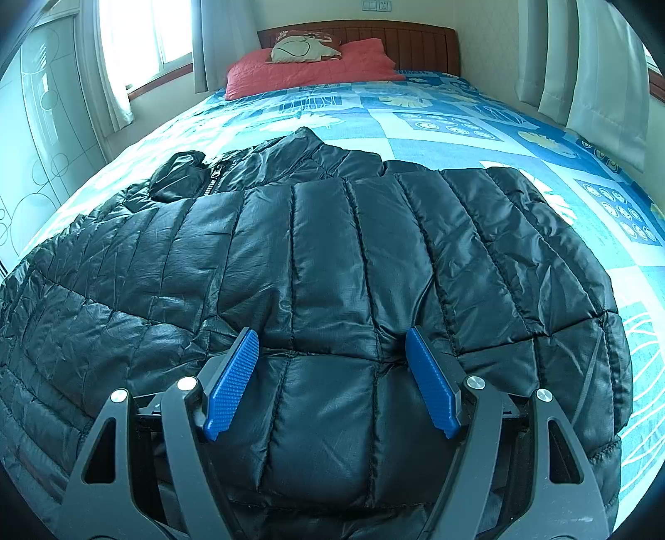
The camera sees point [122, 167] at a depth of 43.1 cm.
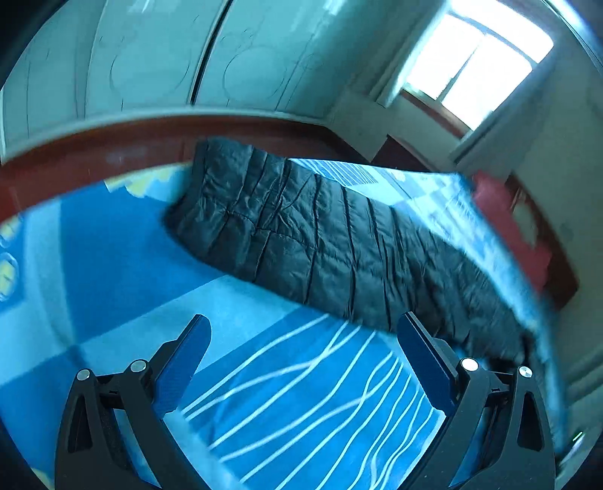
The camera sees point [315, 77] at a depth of 154.3 cm.
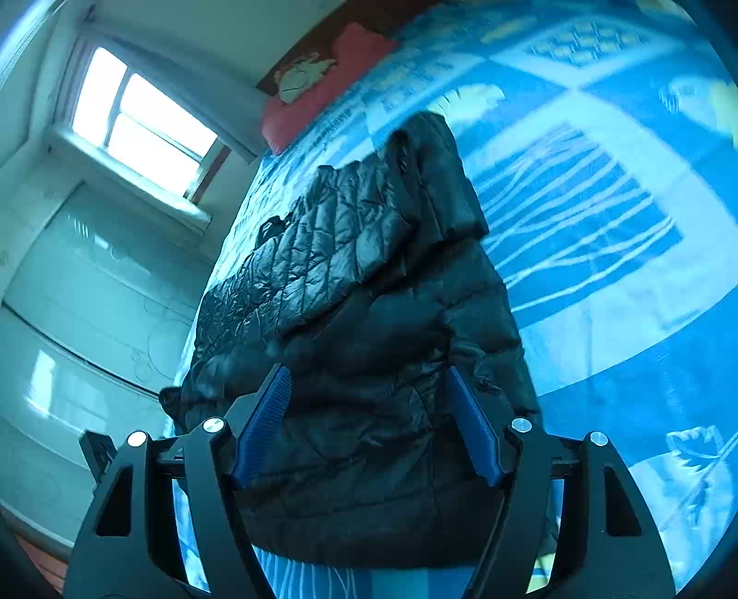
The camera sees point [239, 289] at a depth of 40.8 cm.
